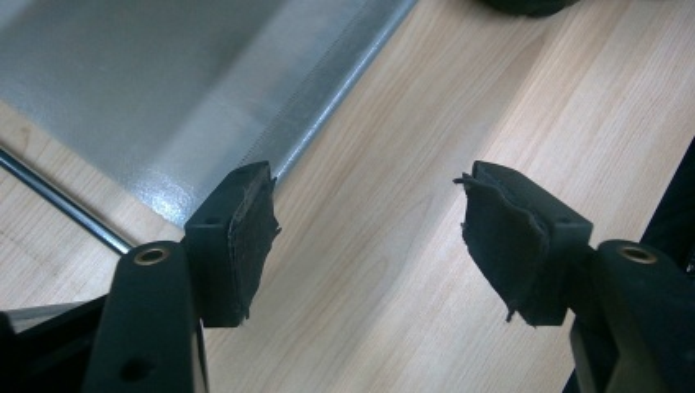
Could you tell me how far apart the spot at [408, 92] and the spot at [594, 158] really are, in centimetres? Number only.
12.9
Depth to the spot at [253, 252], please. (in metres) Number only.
0.091
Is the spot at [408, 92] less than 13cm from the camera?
no
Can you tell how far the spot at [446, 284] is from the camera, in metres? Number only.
0.212
